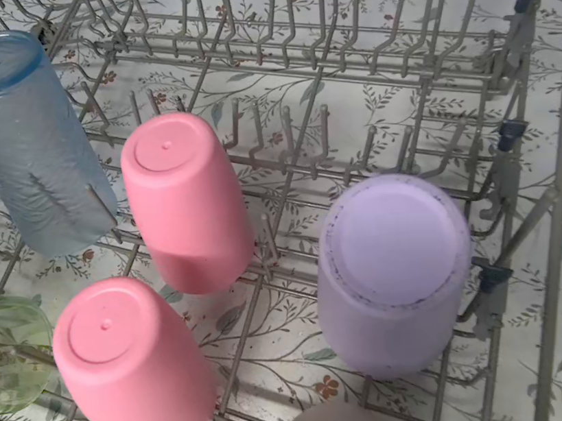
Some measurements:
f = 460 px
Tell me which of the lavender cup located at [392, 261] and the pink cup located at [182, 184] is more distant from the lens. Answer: The pink cup
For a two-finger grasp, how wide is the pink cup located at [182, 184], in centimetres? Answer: 7.0 cm
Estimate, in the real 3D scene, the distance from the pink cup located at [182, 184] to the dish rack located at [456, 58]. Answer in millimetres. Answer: 297 mm
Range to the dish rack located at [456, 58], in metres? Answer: 0.413 m
